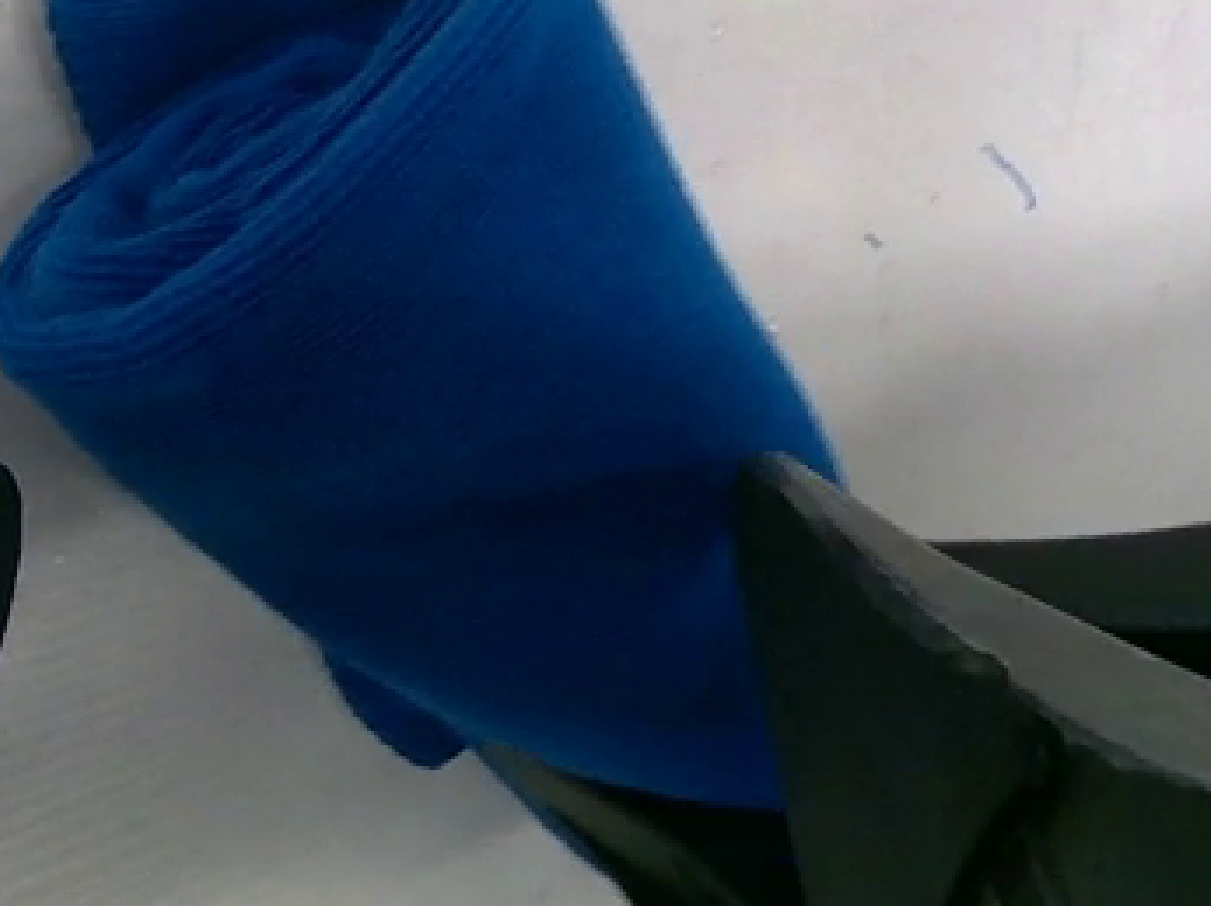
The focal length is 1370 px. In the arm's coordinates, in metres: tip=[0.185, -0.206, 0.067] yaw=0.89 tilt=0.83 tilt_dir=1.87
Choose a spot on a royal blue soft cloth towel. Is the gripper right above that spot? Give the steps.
Royal blue soft cloth towel: pixel (372, 295)
Where the gripper would land: (377, 477)
Gap right in the picture ≈ -0.006 m
Gap up in the picture ≈ 0.023 m
Picture right, in the arm's axes = (cos(yaw), sin(yaw)) = (cos(0.89), sin(0.89)) = (0.629, 0.777)
Picture up, in the arm's axes = (-sin(yaw), cos(yaw)) = (-0.777, 0.629)
Move = gap right × picture right + gap up × picture up = -0.006 × (0.629, 0.777) + 0.023 × (-0.777, 0.629) = (-0.022, 0.010) m
Goal = tip + move = (0.185, -0.206) + (-0.022, 0.010) = (0.163, -0.196) m
Length of the move = √((-0.022)² + 0.010²) = 0.024 m
Lined up (within 0.02 m)? 0.024 ≥ 0.02, so no
